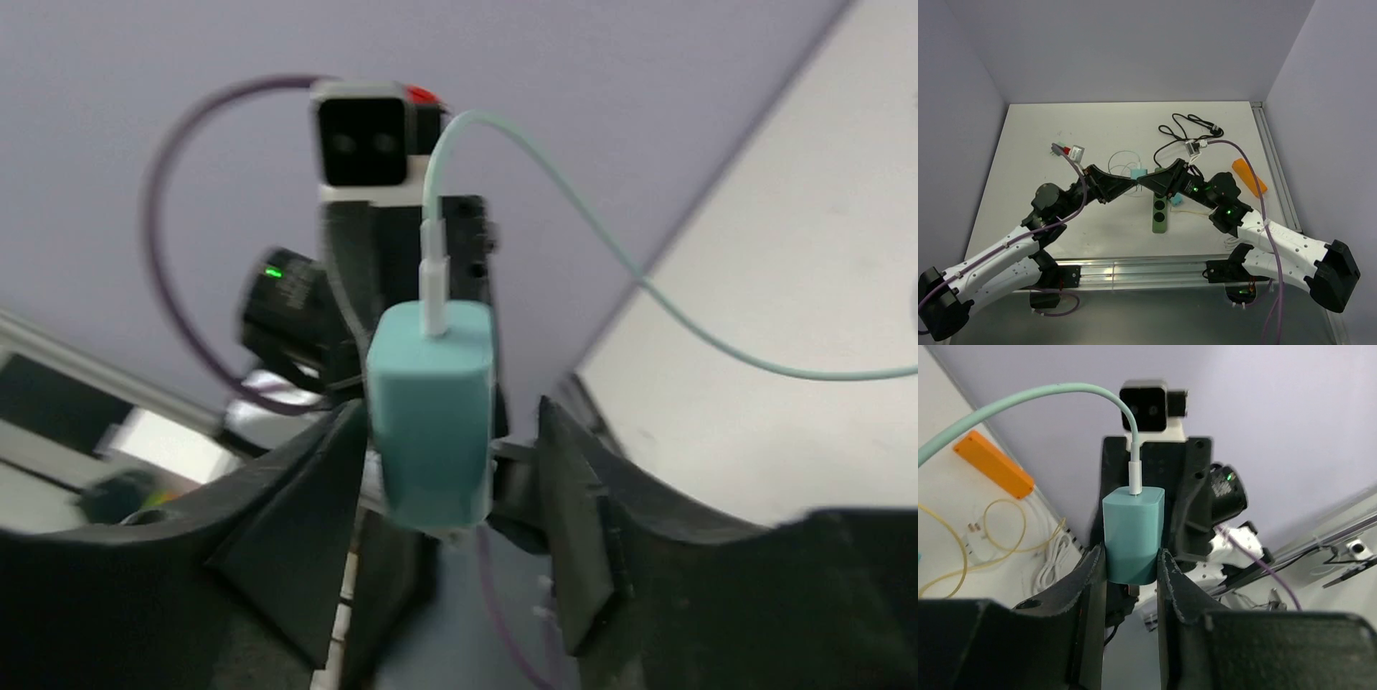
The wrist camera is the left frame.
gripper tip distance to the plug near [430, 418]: 3 cm
